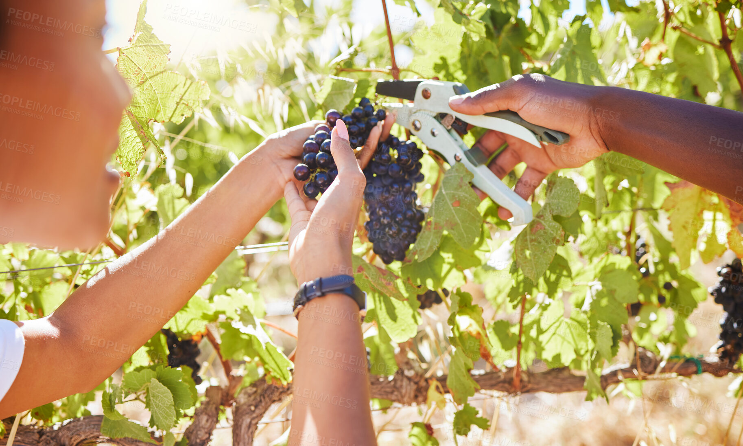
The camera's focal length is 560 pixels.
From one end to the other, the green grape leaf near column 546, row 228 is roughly 4.7 inches.
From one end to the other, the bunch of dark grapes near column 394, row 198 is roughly 5.6 inches.
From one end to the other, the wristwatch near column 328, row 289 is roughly 2.4 inches.
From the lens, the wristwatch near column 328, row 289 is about 19.0 inches away.
